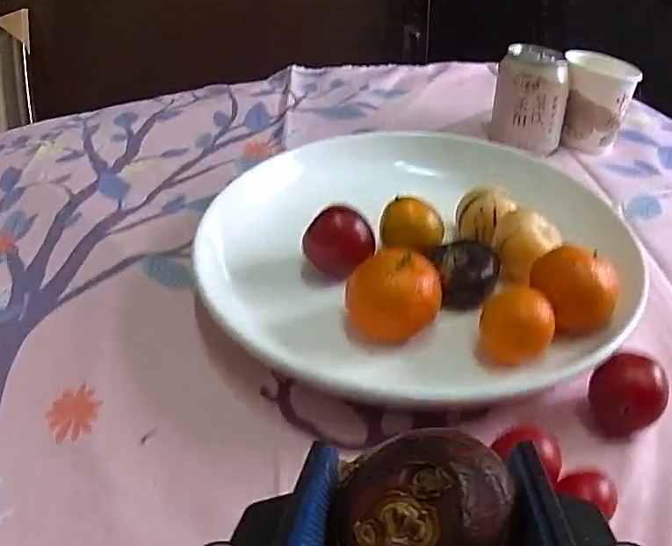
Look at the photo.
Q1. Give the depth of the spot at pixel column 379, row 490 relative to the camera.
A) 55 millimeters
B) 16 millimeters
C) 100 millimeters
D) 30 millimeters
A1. C)

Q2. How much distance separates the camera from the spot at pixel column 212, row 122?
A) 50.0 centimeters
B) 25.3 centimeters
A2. A)

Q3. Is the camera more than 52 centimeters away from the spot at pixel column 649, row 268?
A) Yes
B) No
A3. B)

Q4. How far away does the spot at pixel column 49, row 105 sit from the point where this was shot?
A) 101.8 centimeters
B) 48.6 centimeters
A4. A)

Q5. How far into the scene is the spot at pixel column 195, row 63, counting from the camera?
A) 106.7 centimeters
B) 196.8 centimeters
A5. A)

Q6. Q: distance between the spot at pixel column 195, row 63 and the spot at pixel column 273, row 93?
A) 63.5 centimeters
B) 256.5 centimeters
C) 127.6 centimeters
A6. A)

